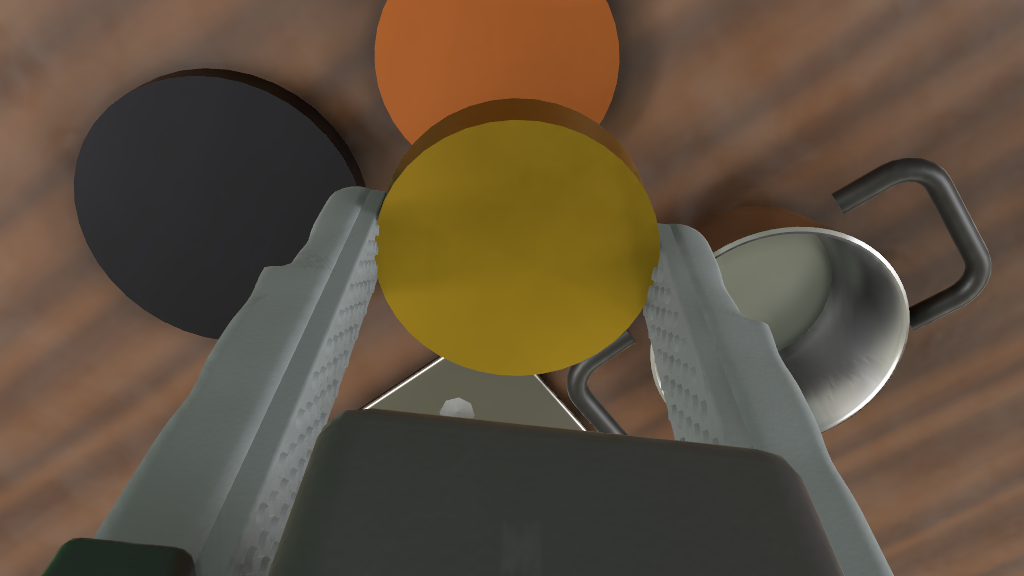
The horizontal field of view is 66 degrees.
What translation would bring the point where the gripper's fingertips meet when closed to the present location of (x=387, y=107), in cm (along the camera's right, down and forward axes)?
(-5.3, -6.6, 16.3)

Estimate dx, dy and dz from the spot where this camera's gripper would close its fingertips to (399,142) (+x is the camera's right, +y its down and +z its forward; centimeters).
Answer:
(-5.1, -5.5, 18.5)

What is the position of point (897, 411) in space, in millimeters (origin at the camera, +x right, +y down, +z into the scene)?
(207, 66, 425)

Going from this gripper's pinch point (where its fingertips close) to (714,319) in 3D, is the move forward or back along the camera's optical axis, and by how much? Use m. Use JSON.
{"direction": "back", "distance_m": 0.038}

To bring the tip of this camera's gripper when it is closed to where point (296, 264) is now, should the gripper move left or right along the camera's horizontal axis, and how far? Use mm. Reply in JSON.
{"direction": "left", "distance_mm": 36}

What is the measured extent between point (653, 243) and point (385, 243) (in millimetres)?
52

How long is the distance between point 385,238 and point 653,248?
52 mm

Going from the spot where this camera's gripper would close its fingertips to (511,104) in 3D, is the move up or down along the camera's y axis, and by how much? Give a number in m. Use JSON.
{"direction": "up", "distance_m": 0.025}

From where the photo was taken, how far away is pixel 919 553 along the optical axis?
47.5 cm

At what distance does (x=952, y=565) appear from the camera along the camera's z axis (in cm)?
48.0

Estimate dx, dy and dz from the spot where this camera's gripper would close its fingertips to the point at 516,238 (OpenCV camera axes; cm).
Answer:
(0.0, 0.0, -1.5)

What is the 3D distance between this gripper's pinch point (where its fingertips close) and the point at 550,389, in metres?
0.252

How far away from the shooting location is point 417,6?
1.027ft

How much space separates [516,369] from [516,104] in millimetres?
55

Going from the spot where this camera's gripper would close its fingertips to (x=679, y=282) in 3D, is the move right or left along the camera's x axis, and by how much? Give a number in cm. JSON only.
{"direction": "right", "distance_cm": 2.9}

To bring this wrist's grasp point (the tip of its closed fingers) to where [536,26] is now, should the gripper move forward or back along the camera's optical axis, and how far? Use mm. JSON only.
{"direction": "forward", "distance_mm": 149}

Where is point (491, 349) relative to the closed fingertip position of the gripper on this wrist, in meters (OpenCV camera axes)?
(-0.005, 0.023, -0.002)

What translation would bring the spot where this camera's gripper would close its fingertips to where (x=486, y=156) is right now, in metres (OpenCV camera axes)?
(-0.006, -0.014, -0.023)

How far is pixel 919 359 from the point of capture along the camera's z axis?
41.0cm

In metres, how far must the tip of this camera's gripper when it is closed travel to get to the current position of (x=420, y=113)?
0.181
